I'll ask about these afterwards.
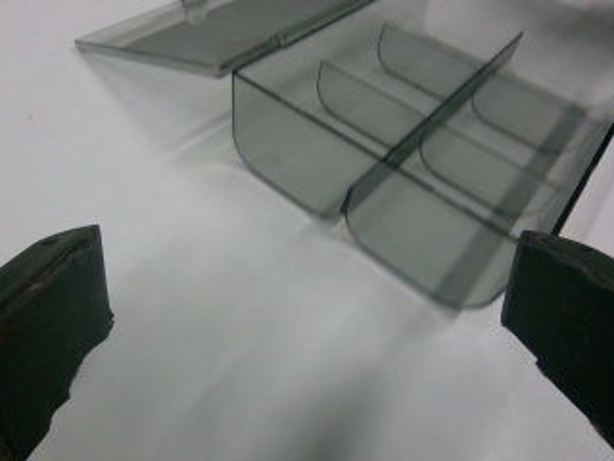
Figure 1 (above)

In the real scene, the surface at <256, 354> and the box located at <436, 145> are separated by 14 centimeters, point to point.
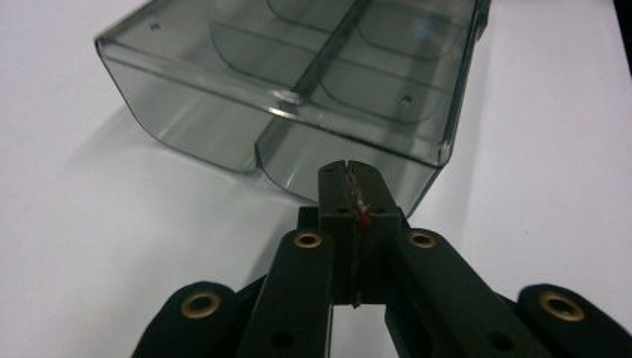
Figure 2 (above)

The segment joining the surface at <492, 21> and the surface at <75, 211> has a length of 27 centimeters.
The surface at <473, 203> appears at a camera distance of 14 centimeters.
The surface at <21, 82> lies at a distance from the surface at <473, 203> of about 23 centimeters.
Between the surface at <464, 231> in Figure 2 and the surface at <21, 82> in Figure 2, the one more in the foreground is the surface at <464, 231> in Figure 2.
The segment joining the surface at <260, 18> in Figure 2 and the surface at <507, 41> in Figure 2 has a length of 16 centimeters.
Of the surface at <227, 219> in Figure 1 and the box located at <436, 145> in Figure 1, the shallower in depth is the surface at <227, 219> in Figure 1.
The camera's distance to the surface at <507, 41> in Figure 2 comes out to 21 centimeters.
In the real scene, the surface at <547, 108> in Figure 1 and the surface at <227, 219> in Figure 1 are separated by 20 centimeters, point to point.
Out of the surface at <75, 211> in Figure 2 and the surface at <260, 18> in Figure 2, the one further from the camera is the surface at <260, 18> in Figure 2.
